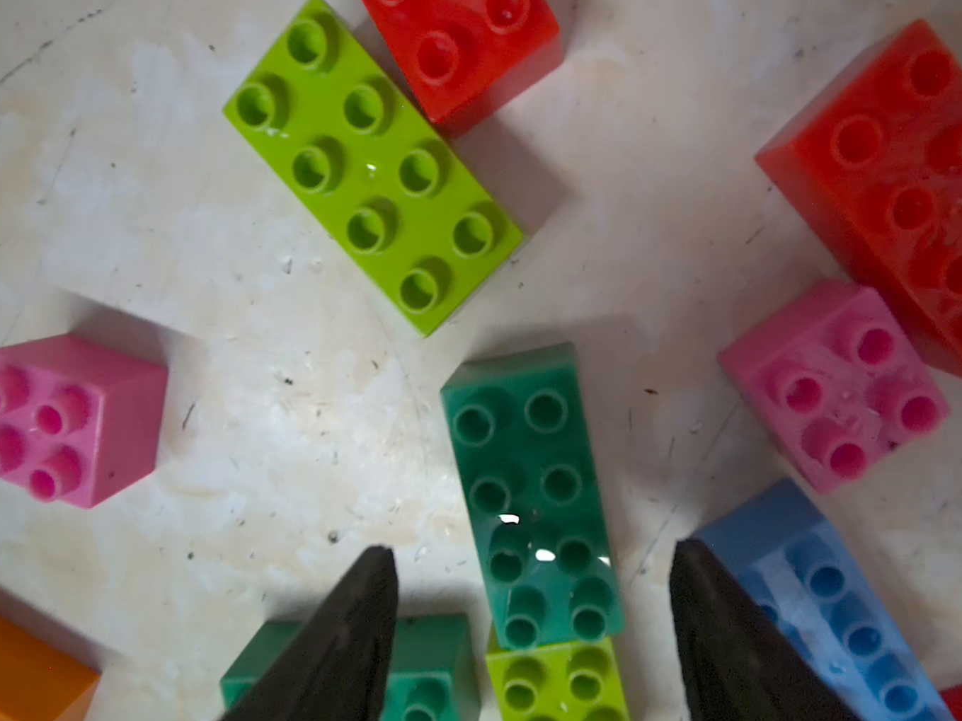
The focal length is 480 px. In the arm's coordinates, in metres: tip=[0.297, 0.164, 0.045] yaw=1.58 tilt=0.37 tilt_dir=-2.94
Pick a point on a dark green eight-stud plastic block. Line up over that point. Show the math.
Dark green eight-stud plastic block: pixel (528, 457)
Where the gripper would land: (533, 551)
Gap right in the image ≈ -0.002 m
Gap up in the image ≈ 0.020 m
Image right, in the arm's axes = (cos(yaw), sin(yaw)) = (cos(1.58), sin(1.58)) = (-0.009, 1.000)
Image up, in the arm's axes = (-sin(yaw), cos(yaw)) = (-1.000, -0.009)
Move = gap right × image right + gap up × image up = -0.002 × (-0.009, 1.000) + 0.020 × (-1.000, -0.009) = (-0.020, -0.002) m
Target = tip + move = (0.297, 0.164) + (-0.020, -0.002) = (0.277, 0.162) m
Length of the move = √((-0.020)² + (-0.002)²) = 0.02010 m
Lined up before moving (within 0.02 m)? 0.02010 ≥ 0.02, so no
